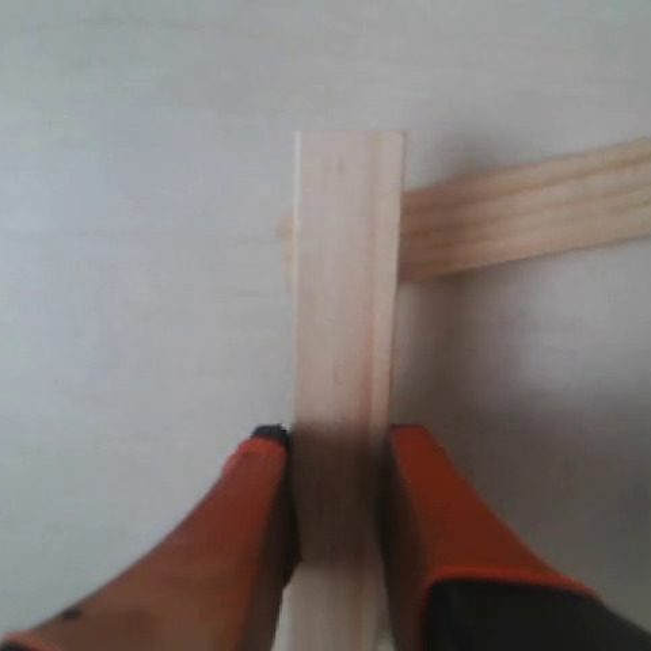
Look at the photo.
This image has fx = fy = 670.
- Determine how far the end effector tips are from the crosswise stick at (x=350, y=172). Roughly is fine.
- 5 cm
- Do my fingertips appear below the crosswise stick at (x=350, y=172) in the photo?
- yes
